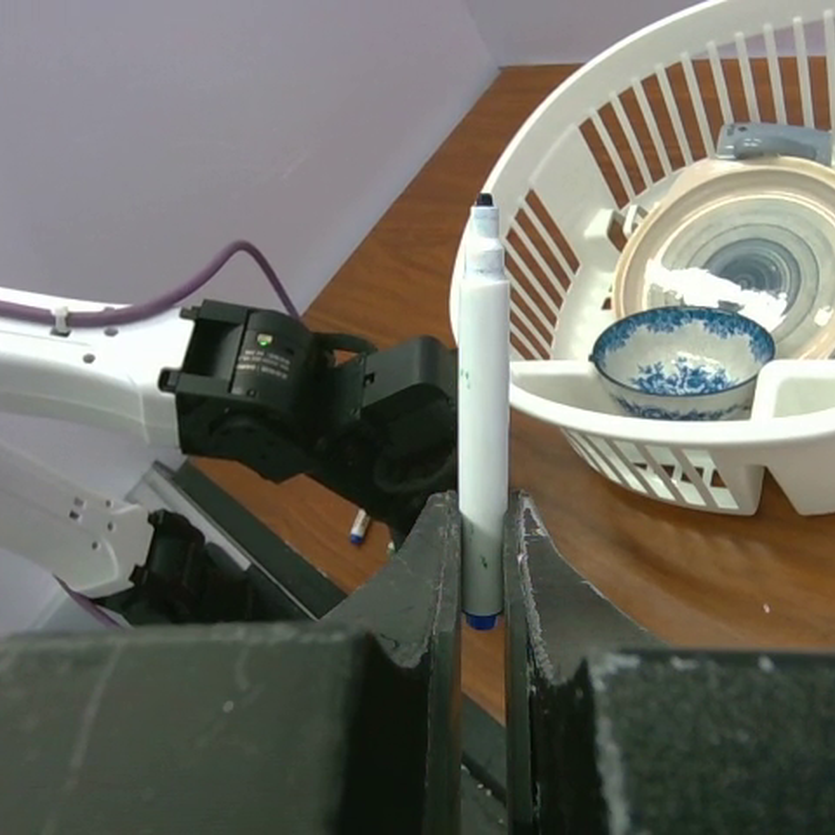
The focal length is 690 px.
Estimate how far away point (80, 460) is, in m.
0.78
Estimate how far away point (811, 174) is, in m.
0.51
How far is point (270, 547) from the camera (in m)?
0.68
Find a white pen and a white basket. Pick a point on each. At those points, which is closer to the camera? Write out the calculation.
White pen: at (486, 291), depth ≈ 11.7 cm
White basket: at (830, 427), depth ≈ 31.5 cm
Compare the depths: 11.7 < 31.5
Answer: white pen
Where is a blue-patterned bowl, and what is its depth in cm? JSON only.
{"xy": [672, 364], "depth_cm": 51.3}
